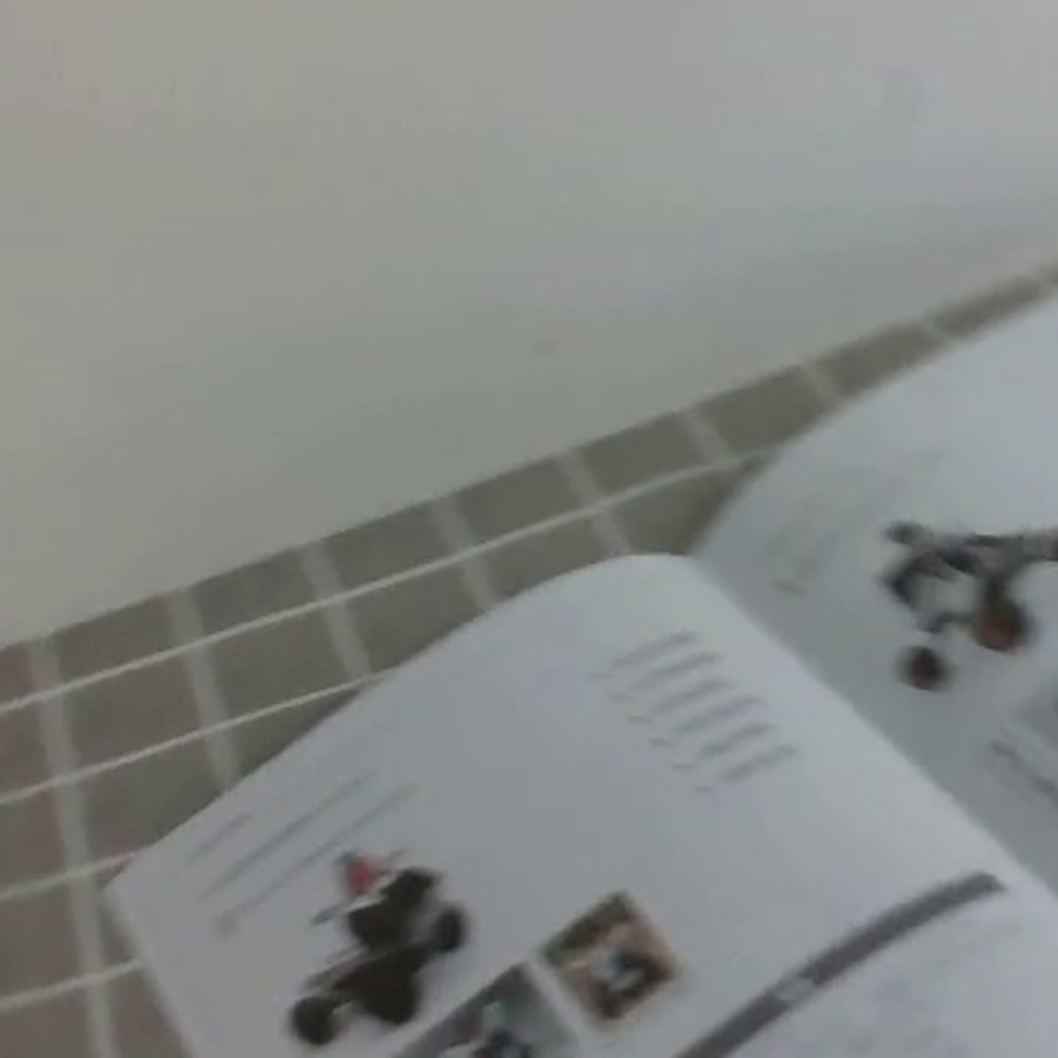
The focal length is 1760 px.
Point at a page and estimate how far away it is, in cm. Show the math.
Location: (597, 904)
Opposite edges: (130, 870), (1021, 870)
Span in pixels = 1021 - 130 = 891 px
Real span ≈ 26.2 cm
Distance from the camera = focal length * real span / span in pixels = 1760 * 26.2 / 891 = 51.8 cm
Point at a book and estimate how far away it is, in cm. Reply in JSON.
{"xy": [752, 860], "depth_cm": 48.7}
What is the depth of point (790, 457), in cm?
62.3
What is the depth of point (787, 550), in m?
0.587
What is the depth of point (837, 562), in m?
0.579
